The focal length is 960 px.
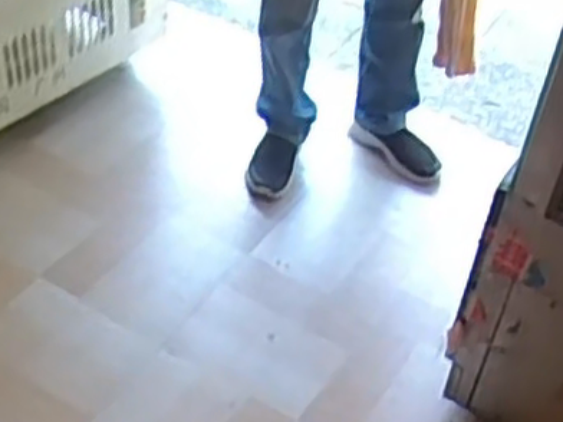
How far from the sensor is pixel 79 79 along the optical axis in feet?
7.804

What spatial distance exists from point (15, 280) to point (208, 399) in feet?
1.643

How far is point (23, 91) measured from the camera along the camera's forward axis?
2.255 m

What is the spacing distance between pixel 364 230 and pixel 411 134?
12.65 inches

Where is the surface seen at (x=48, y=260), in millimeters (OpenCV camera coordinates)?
(-494, 106, 2041)

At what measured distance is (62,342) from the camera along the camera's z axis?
6.133 ft

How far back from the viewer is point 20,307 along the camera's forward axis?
6.300ft

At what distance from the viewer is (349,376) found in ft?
6.064

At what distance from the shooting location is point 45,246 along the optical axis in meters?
2.077

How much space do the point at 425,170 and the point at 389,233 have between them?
22.6 centimetres

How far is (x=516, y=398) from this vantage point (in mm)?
1634

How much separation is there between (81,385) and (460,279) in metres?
0.824

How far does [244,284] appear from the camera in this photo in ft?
6.628

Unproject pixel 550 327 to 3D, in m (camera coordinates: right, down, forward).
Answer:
(0.426, 0.185, 1.512)

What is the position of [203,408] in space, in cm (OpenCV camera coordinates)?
(-14.5, 36.6, 176.8)

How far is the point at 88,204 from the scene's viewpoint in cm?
226.2
